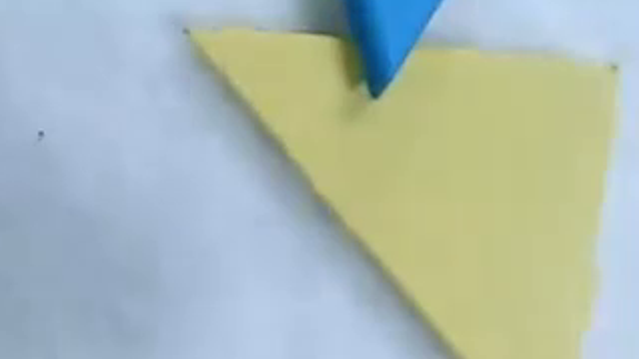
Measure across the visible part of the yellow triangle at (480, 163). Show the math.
Actual span ~ 4.8 cm
Endpoints: (374, 254), (596, 66)
Span in the image = sqrt((596 - 374)**2 + (254 - 66)**2) = 291 px
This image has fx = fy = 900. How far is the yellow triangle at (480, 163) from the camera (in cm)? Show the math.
Depth = focal length * actual span / span in the image = 900 * 4.8 / 291 = 14.8 cm
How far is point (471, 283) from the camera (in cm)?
15.4
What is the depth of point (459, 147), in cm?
15.1
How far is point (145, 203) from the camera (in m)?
0.157
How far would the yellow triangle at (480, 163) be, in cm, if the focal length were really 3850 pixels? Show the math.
Depth = focal length * actual span / span in the image = 3850 * 4.8 / 291 = 63.5 cm
